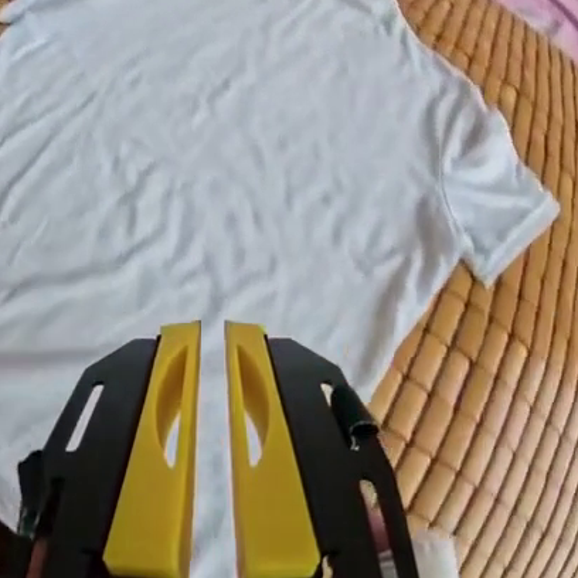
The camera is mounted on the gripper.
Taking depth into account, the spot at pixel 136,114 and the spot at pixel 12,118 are 126 millimetres apart.
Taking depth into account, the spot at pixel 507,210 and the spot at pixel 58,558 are 454 millimetres apart.
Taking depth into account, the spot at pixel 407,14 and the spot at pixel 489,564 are 634 millimetres apart.
